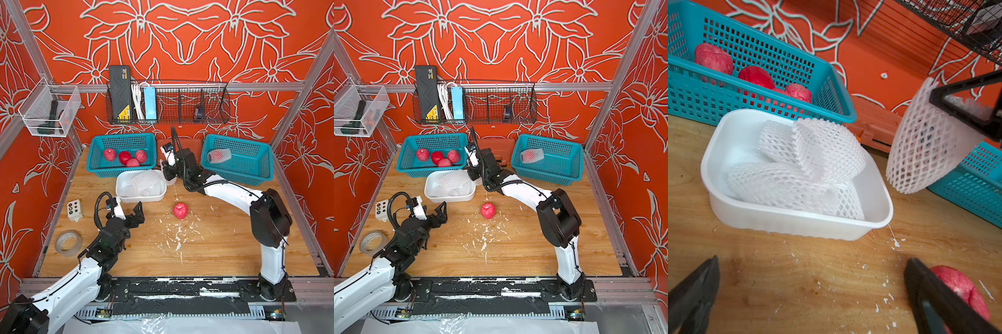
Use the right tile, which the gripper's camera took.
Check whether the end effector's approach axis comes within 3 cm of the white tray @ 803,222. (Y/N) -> N.
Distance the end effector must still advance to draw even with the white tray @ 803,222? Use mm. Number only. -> 93
